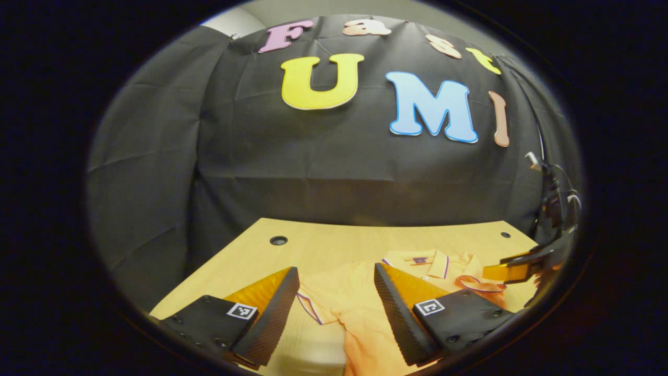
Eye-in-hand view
| pixel (335, 197) depth (cm) | 48 |
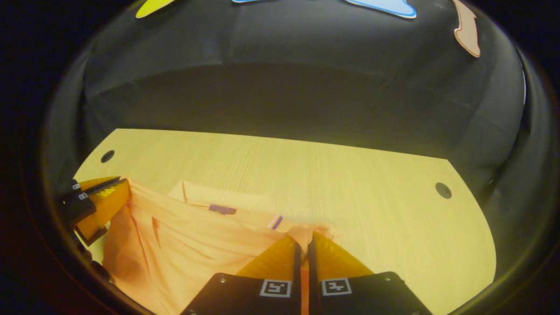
| the collar at (215, 205) depth (cm) | 22 |
